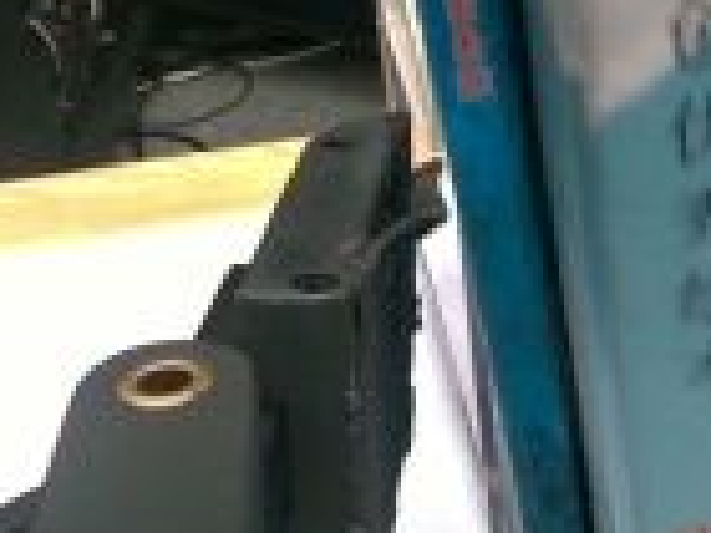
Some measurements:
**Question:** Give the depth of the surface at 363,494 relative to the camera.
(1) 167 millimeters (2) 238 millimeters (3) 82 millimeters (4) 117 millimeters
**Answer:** (3)

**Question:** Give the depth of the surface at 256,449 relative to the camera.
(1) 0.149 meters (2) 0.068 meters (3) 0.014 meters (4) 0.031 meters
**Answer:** (2)

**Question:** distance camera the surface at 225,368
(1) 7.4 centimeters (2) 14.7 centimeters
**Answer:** (1)

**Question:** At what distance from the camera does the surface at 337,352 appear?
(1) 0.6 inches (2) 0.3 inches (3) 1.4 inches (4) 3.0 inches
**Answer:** (4)

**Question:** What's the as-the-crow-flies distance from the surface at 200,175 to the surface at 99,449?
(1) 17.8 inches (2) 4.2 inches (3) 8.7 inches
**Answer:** (1)

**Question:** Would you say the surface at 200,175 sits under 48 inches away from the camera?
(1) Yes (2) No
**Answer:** (1)

